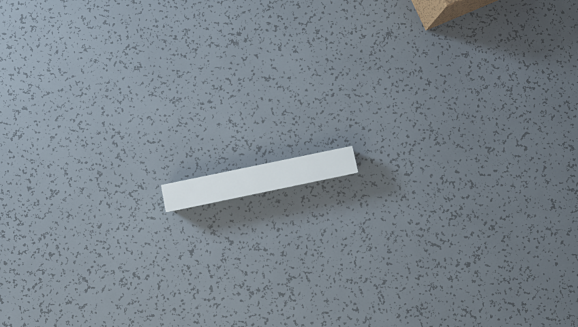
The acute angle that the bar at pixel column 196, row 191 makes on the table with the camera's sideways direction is 12 deg.
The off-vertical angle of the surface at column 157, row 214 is 90 deg.
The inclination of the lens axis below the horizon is 85 deg.
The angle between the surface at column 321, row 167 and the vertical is 90 deg.
